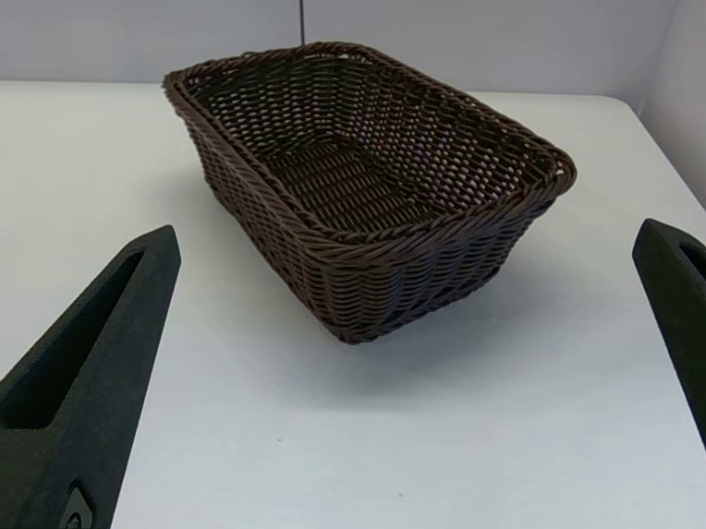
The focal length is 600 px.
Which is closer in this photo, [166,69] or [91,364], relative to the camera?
[91,364]

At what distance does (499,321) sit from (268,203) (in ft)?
0.544

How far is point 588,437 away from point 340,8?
503 mm

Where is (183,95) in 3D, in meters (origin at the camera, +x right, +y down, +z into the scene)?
(-0.127, -0.127, 0.446)

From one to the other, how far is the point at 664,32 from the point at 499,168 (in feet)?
1.170

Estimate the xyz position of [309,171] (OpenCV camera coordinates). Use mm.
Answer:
(-38, -82, 523)

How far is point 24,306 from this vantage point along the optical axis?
1.307 feet

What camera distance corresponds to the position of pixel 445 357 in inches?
14.15

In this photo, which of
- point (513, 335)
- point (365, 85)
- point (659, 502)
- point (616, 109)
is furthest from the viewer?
point (616, 109)

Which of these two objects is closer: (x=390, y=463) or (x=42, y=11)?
(x=390, y=463)

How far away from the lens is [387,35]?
64.9cm

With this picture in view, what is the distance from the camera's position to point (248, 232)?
17.69 inches

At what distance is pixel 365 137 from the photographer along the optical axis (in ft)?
1.778

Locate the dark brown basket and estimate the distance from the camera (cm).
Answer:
(368, 185), 50.3 cm

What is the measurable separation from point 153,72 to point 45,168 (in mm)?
205

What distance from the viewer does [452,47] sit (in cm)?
65.2

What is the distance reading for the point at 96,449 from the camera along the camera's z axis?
83 millimetres

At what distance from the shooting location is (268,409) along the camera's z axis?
0.331 m
